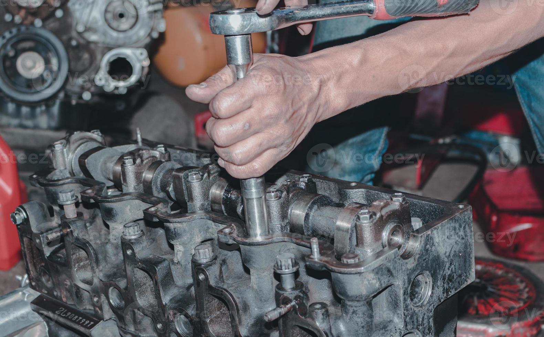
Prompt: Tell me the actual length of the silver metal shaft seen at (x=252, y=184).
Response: about 15.8 cm

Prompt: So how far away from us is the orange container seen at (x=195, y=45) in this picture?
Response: about 130.0 cm

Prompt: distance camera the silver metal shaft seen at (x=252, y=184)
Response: about 68.2 cm

